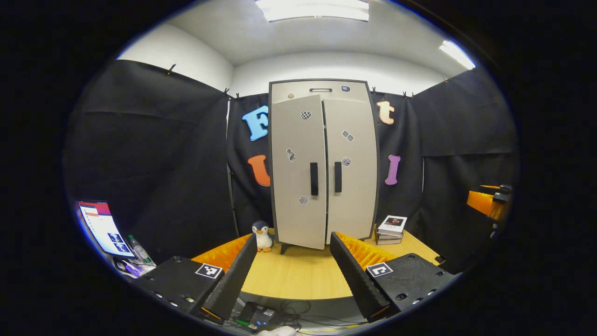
<question>Depth estimate for the spot at (x=211, y=176), please. Measure in cm. Format: JSON</question>
<answer>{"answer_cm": 109}</answer>
<question>Distance of the pale shoe cabinet seen at (x=322, y=88) from the lens? Measure in cm. Format: JSON</question>
<answer>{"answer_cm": 68}</answer>
<question>Compare the toy penguin seen at (x=262, y=236) with the wooden table seen at (x=298, y=277): which one is closer to the camera? Format: JSON</question>
<answer>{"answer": "wooden table"}</answer>
<question>Camera distance of the spot at (x=411, y=114)? Measure in cm. Format: JSON</question>
<answer>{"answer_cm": 101}</answer>
<question>Which one is closer to the lens, the spot at (x=277, y=260) or the spot at (x=236, y=228), in this image? Format: JSON</question>
<answer>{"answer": "spot at (x=277, y=260)"}</answer>
<question>which is nearer, the spot at (x=181, y=123) or the spot at (x=343, y=255)
Format: JSON</question>
<answer>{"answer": "spot at (x=343, y=255)"}</answer>
